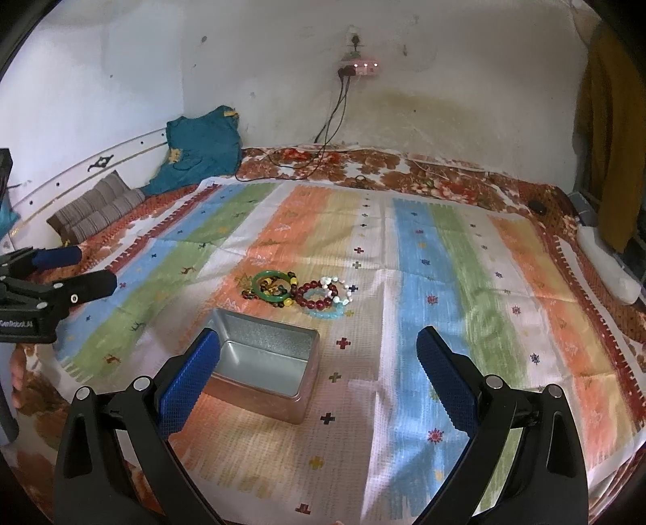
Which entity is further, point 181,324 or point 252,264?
point 252,264

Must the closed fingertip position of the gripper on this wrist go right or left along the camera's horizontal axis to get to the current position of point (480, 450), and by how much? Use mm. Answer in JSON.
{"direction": "right", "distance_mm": 39}

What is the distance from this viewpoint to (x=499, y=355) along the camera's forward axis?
11.46 inches

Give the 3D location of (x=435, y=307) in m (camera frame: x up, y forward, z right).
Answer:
(-0.072, 0.378, 0.187)

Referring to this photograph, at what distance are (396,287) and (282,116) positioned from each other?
985 mm

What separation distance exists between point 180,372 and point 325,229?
521mm

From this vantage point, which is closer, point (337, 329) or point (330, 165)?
point (337, 329)

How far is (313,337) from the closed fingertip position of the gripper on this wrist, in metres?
0.15

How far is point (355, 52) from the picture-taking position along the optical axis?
73.4 cm

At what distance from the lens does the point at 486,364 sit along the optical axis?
0.28 meters

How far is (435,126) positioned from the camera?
0.85 metres

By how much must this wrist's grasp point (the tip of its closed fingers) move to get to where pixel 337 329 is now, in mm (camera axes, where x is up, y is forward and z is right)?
(-57, 220, 21)

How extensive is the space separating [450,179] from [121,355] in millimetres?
1076

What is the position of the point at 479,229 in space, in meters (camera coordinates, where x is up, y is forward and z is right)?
(0.101, 0.609, 0.451)

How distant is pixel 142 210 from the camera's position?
687mm

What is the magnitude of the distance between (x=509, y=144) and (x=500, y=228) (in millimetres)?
515

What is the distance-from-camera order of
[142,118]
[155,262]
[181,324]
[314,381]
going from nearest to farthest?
1. [314,381]
2. [181,324]
3. [155,262]
4. [142,118]

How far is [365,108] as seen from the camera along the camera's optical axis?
89.1cm

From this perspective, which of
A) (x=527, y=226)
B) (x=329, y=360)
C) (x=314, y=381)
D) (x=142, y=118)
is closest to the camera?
(x=314, y=381)

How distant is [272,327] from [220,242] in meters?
0.32

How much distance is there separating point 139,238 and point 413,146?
106.7cm

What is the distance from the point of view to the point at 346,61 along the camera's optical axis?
0.75 meters

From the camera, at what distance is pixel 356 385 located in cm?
26.2

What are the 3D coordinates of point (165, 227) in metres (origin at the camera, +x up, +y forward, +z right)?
(0.105, 0.600, -0.446)

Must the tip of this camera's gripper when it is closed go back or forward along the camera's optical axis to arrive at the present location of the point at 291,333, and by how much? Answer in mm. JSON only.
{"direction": "forward", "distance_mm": 149}

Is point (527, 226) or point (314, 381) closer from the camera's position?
point (314, 381)

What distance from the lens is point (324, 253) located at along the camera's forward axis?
0.49 m
